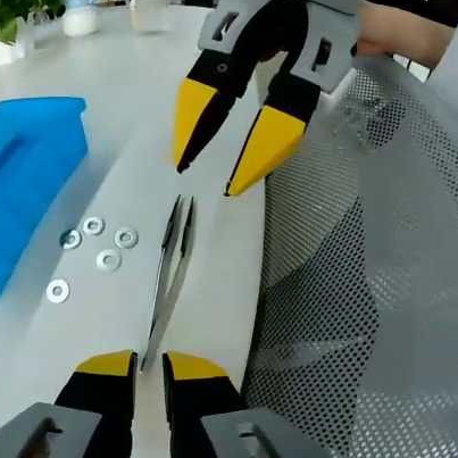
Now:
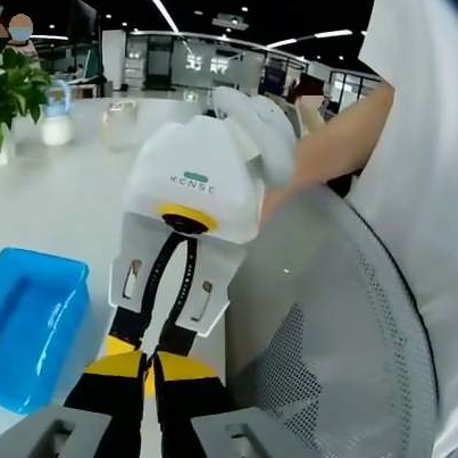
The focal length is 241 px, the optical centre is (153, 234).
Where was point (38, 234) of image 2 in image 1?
hidden
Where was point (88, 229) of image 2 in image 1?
[102, 91]
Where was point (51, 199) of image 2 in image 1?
[66, 73]
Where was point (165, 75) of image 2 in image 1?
out of view
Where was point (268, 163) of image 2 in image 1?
moved
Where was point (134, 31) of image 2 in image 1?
out of view
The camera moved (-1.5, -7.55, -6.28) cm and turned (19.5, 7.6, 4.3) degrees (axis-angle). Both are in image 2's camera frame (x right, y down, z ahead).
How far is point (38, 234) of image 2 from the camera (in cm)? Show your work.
In image 1: hidden, so can't triangulate
Depth by eye ≈ 36.1 cm
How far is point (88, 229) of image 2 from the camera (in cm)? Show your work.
In image 1: (102, 91)
Lens distortion: too large to triangulate
Depth by eye ≈ 37.6 cm
